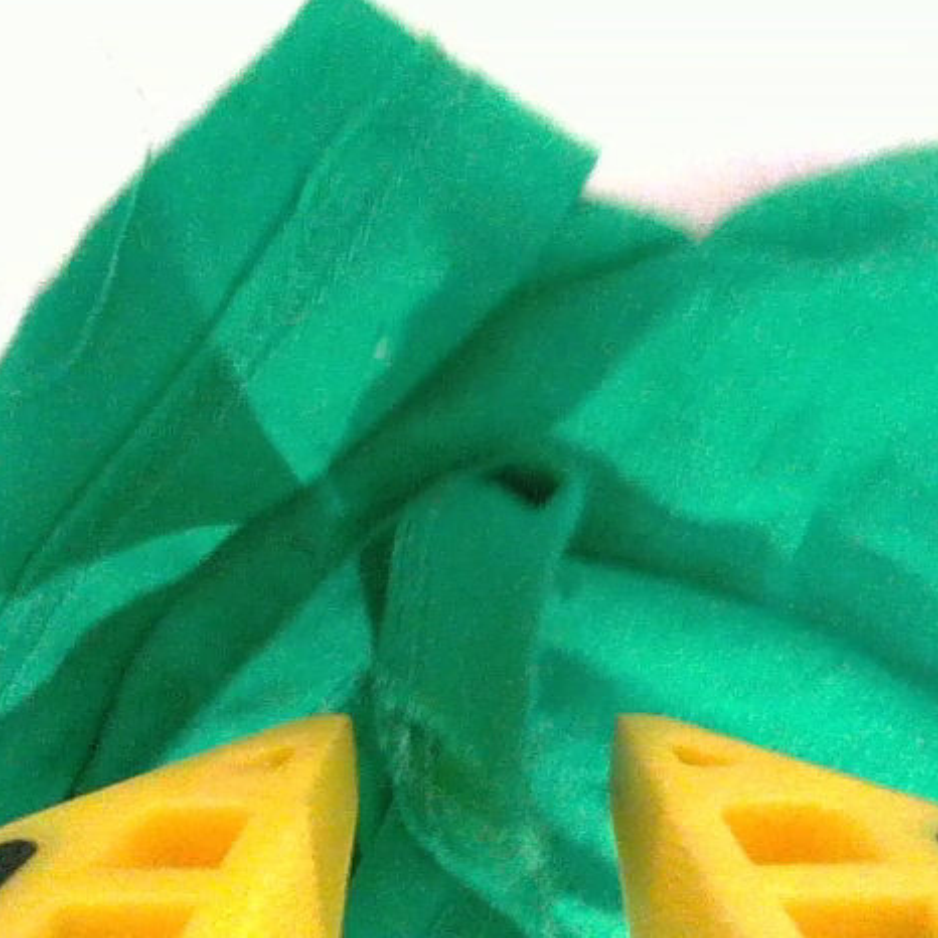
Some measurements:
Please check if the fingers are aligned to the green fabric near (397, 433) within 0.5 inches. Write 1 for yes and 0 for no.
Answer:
0
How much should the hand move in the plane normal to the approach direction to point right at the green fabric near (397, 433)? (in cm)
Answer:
1.3 left / 2.4 up
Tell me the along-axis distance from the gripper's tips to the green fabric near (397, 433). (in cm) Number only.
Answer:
4.0
